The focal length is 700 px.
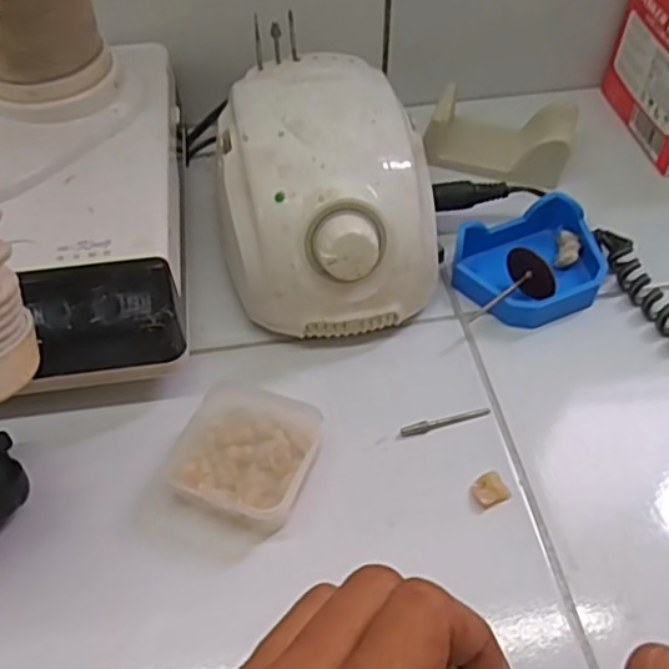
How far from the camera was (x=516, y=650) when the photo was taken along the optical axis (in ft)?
0.85

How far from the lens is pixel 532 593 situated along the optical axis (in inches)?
10.82

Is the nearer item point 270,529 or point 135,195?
point 270,529

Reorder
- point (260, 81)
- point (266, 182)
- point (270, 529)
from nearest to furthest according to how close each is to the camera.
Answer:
point (270, 529) → point (266, 182) → point (260, 81)

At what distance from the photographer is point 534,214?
387 millimetres

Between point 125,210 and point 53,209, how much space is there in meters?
0.03

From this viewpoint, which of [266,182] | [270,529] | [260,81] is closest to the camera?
[270,529]

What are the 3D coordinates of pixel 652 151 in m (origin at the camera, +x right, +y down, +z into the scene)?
(0.202, -0.116, 0.445)

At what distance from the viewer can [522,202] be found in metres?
0.39

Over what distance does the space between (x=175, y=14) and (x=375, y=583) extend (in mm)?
406

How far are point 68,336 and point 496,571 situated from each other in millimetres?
202

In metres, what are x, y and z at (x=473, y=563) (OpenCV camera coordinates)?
(0.057, 0.093, 0.284)

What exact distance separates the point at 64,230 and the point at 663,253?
32.3cm

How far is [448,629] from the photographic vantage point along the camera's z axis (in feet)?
0.66

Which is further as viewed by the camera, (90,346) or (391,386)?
(391,386)

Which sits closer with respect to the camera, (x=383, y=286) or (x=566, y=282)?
(x=383, y=286)

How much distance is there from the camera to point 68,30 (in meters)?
0.34

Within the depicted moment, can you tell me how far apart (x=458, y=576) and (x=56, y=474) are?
0.573 ft

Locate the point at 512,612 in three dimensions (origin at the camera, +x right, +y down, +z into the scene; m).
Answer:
(0.069, 0.107, 0.270)

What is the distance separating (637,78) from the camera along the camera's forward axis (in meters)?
0.45

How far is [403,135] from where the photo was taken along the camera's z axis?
0.34m

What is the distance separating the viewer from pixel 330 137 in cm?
33.4

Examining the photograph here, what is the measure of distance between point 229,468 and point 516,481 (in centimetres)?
12.6
